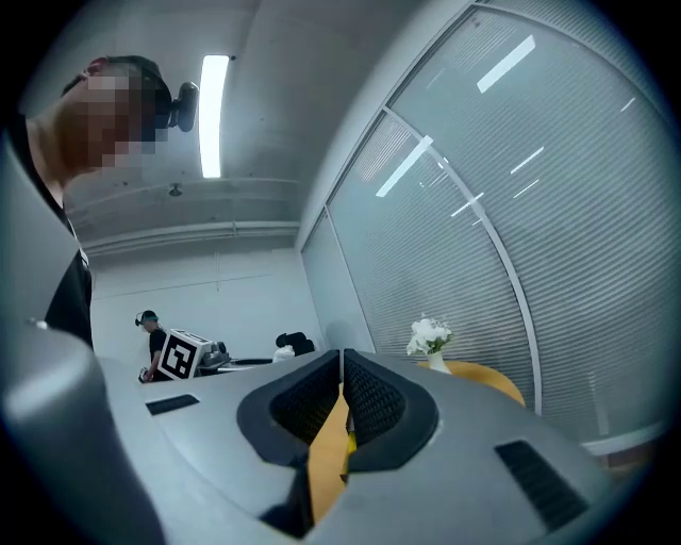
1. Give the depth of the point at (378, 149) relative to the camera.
Roughly 1.00 m
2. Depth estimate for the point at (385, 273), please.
Roughly 1.11 m
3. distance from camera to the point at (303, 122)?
Roughly 1.69 m
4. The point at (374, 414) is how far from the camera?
Roughly 0.07 m
